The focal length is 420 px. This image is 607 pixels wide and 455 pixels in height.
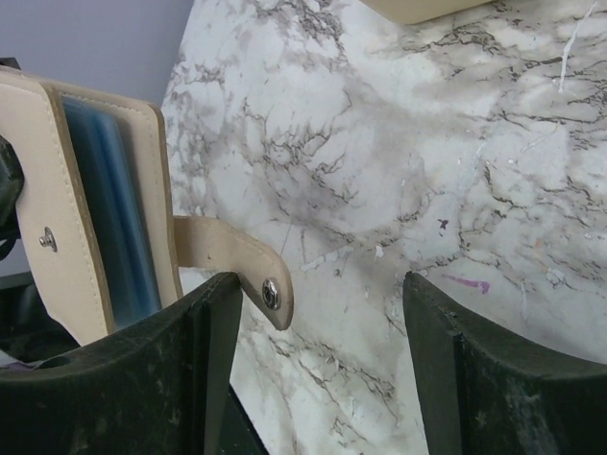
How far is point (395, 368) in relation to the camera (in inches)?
8.94

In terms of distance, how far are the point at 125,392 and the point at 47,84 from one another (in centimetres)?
8.7

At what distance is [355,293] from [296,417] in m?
0.101

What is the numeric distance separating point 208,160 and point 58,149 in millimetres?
348

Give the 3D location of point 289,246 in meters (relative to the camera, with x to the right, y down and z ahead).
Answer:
(-0.010, 0.014, 0.321)

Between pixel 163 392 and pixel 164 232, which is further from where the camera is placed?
pixel 164 232

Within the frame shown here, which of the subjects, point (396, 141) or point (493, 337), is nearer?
point (493, 337)

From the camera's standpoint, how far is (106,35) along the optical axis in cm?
59.2

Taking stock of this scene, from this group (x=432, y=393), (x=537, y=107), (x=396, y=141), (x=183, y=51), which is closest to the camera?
(x=432, y=393)

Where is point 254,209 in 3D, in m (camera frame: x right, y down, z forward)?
(-0.041, -0.015, 0.368)

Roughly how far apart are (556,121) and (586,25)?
4.3 centimetres

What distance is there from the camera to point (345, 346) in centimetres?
25.9

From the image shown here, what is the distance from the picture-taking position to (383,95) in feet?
0.865

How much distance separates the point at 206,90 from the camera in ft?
1.611

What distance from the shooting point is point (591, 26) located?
0.170 m

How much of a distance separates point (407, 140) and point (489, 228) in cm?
7.6

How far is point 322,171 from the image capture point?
11.90 inches

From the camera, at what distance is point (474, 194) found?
0.203 metres

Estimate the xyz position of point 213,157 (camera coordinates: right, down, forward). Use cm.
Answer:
(-9.4, -7.4, 44.9)

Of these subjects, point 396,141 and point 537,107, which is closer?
point 537,107

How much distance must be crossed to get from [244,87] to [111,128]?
313 mm

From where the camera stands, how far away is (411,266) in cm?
22.8

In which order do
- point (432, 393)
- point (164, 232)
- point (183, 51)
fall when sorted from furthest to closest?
1. point (183, 51)
2. point (164, 232)
3. point (432, 393)
